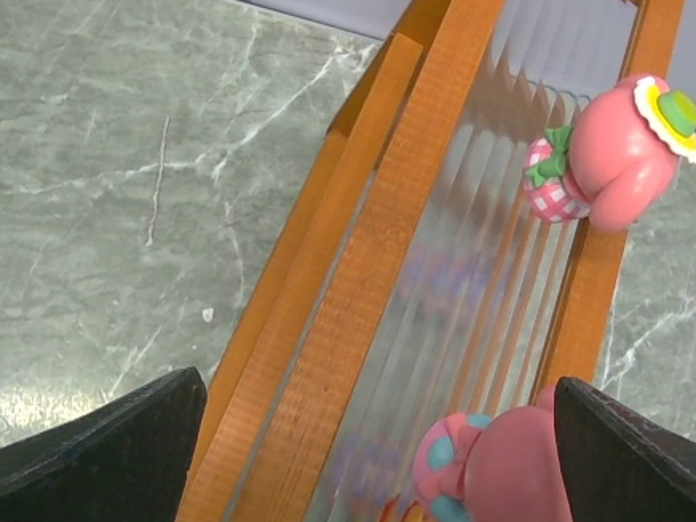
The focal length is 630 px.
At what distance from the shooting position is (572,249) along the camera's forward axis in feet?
0.80

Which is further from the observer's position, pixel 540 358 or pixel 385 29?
pixel 385 29

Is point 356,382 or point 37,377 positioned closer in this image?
point 356,382

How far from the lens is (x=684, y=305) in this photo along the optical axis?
0.65 m

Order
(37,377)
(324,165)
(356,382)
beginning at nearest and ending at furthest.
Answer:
(356,382), (37,377), (324,165)

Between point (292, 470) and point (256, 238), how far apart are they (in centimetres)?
34.0

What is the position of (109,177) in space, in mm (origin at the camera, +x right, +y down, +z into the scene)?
(-175, -60, 483)

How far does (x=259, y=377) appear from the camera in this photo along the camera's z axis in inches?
12.57

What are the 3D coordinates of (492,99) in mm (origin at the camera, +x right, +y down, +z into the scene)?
(57, -63, 249)

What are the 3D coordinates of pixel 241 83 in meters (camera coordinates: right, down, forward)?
(-0.087, -0.146, 0.540)

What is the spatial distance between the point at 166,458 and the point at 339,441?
0.07m

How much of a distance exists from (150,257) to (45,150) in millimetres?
105

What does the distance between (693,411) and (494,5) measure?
1.749ft

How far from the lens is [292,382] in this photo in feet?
0.62

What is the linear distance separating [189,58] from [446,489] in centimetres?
44.7

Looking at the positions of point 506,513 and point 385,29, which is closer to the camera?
point 506,513

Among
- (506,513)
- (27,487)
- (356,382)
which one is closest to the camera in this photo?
(27,487)

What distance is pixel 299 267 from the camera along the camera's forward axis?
34.3cm

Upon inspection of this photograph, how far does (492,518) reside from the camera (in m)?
0.16

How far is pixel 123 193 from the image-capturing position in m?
0.48

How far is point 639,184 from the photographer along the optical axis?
196 millimetres

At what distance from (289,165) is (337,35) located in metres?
0.14

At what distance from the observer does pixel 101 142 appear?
488mm
